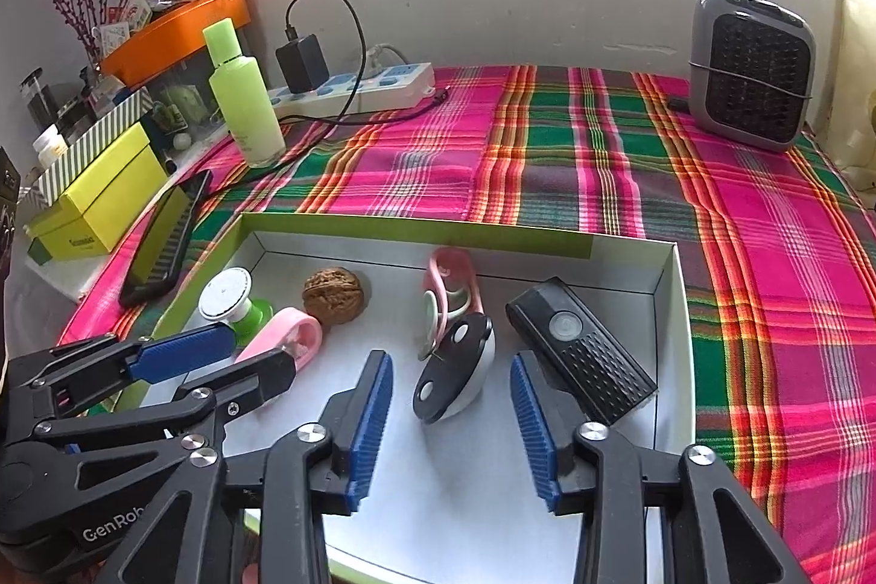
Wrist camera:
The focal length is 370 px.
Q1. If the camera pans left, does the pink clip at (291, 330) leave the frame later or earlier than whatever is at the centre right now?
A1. later

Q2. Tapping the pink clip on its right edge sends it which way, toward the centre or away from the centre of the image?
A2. away from the centre

